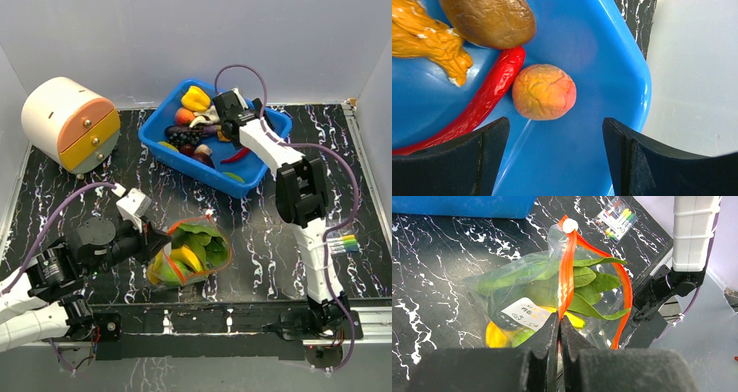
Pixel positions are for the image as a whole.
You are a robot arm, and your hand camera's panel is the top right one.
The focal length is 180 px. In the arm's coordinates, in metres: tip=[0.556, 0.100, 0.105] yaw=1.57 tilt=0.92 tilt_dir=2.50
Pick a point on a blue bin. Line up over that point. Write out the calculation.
Blue bin: at (575, 163)
Going straight down, the gripper lands at: (535, 112)
Offset right in the image ≈ 0.028 m
Offset up in the image ≈ -0.052 m
Image right, in the arm's axes = (cos(yaw), sin(yaw)) = (cos(1.57), sin(1.57)) = (0.001, 1.000)
Image up, in the arm's axes = (-sin(yaw), cos(yaw)) = (-1.000, 0.001)
Move = offset right × image right + offset up × image up = 0.028 × (0.001, 1.000) + (-0.052) × (-1.000, 0.001) = (0.052, 0.028) m
Target = tip + move = (0.556, 0.100) + (0.052, 0.028) = (0.608, 0.128) m
Length of the move = √(0.052² + 0.028²) = 0.059 m
Lined up before the move (within 0.02 m)? 0.059 ≥ 0.02, so no
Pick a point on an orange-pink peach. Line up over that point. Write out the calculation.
Orange-pink peach: at (543, 92)
Going straight down, the gripper lands at: (535, 112)
Offset right in the image ≈ 0.006 m
Offset up in the image ≈ 0.021 m
Image right, in the arm's axes = (cos(yaw), sin(yaw)) = (cos(1.57), sin(1.57)) = (0.001, 1.000)
Image up, in the arm's axes = (-sin(yaw), cos(yaw)) = (-1.000, 0.001)
Move = offset right × image right + offset up × image up = 0.006 × (0.001, 1.000) + 0.021 × (-1.000, 0.001) = (-0.021, 0.006) m
Target = tip + move = (0.556, 0.100) + (-0.021, 0.006) = (0.535, 0.106) m
Length of the move = √((-0.021)² + 0.006²) = 0.022 m
Lined up before the move (within 0.02 m)? 0.022 ≥ 0.02, so no
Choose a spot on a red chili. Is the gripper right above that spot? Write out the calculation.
Red chili: at (486, 102)
Going straight down, the gripper lands at: (535, 112)
Offset right in the image ≈ -0.038 m
Offset up in the image ≈ 0.012 m
Image right, in the arm's axes = (cos(yaw), sin(yaw)) = (cos(1.57), sin(1.57)) = (0.001, 1.000)
Image up, in the arm's axes = (-sin(yaw), cos(yaw)) = (-1.000, 0.001)
Move = offset right × image right + offset up × image up = -0.038 × (0.001, 1.000) + 0.012 × (-1.000, 0.001) = (-0.012, -0.038) m
Target = tip + move = (0.556, 0.100) + (-0.012, -0.038) = (0.544, 0.062) m
Length of the move = √((-0.012)² + (-0.038)²) = 0.040 m
Lined up (within 0.02 m)? 0.040 ≥ 0.02, so no
